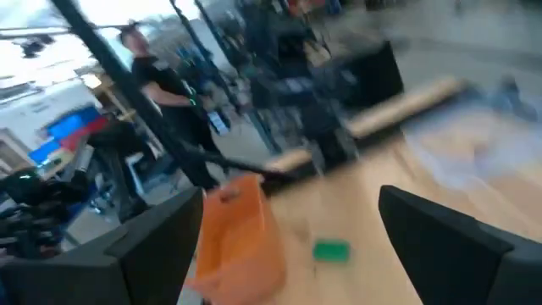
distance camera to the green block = 513 mm
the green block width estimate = 40 mm
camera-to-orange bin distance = 436 mm
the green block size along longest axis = 71 mm
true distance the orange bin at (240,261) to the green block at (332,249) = 182 mm
